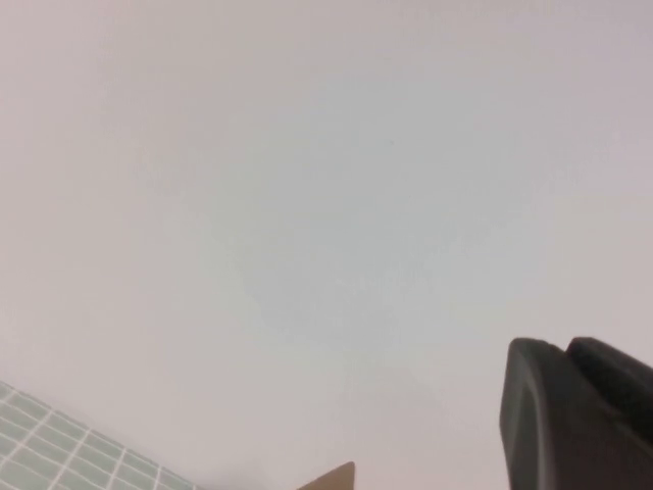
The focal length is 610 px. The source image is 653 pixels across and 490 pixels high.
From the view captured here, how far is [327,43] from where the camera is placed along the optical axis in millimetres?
540

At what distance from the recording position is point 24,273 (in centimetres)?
63.7

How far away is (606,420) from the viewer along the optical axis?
0.07m

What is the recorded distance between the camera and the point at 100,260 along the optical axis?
63.0 centimetres

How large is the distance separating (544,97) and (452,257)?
0.17 meters

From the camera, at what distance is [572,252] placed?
61.6 cm

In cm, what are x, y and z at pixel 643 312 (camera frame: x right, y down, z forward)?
(33.2, 6.2, 64.3)

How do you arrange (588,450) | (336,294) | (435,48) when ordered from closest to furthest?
(588,450) < (435,48) < (336,294)

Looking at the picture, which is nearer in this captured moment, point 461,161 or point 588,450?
point 588,450

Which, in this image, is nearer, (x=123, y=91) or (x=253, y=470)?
(x=123, y=91)

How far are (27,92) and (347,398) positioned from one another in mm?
448

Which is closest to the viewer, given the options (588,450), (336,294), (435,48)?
(588,450)

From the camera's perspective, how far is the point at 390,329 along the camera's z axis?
25.82 inches

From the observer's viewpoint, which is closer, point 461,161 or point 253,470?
point 461,161

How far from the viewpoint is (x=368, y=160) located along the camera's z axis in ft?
1.91

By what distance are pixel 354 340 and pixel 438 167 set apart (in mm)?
206

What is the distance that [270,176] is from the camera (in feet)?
1.93

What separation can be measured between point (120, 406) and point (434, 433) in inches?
14.10

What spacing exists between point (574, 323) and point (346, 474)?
0.931 ft

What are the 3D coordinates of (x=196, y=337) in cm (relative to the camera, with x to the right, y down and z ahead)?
(-13.6, 9.1, 66.4)

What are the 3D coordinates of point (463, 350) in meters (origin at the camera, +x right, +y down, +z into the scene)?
(0.152, 0.105, 0.665)

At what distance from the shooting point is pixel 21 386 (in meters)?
0.70

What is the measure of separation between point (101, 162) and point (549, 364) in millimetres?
562
